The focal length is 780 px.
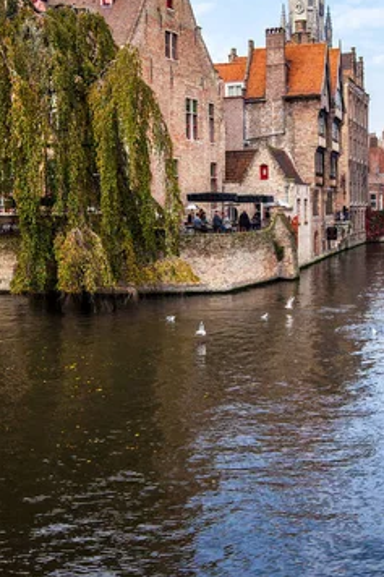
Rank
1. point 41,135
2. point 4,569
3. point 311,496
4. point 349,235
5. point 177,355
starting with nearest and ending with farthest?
point 4,569, point 311,496, point 177,355, point 41,135, point 349,235

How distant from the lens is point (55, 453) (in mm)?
12576

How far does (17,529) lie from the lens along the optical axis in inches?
390

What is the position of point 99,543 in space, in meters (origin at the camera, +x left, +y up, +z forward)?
(1.08, -3.00, 9.41)

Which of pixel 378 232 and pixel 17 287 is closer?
pixel 17 287

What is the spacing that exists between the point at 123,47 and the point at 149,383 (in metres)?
13.2

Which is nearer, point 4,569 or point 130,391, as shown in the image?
point 4,569

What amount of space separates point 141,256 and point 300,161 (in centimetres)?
2221

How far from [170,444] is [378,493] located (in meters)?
3.63

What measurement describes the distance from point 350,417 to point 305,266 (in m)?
28.9

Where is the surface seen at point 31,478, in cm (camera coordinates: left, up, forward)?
(230, -274, 1153)

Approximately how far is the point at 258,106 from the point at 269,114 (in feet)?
3.36

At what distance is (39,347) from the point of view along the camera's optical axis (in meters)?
20.7

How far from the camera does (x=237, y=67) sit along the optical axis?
50.9 m

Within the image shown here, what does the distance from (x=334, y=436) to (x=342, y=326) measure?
35.0ft

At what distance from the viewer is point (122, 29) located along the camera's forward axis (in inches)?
1385

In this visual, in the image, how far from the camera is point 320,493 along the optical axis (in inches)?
422

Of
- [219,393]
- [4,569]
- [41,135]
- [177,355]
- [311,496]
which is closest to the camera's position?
[4,569]

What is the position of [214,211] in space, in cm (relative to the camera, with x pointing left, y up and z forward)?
(-118, 398, 4020)

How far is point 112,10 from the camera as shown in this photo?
35993mm

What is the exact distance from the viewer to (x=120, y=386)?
16523mm

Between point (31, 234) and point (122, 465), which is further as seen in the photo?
point (31, 234)

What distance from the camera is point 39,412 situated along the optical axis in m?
14.8
